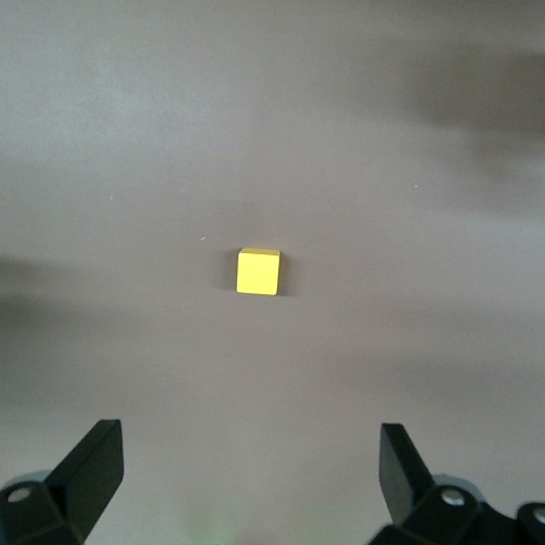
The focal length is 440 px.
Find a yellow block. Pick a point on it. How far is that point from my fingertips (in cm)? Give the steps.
Where the fingertips would meet: pixel (255, 434), depth ≈ 16.4 cm
Yellow block: pixel (257, 277), depth ≈ 54.5 cm
Ahead = object depth - fingertip depth = 54.5 - 16.4 = 38.1 cm
Right of the fingertips ≈ -2.3 cm
Down from the fingertips ≈ -5.6 cm
Total distance = √(ahead² + right² + down²) = √(38.1² + (-2.3)² + (-5.6)²) = 38.6 cm
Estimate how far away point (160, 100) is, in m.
0.547
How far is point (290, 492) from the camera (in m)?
0.657
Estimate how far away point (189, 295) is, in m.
0.599
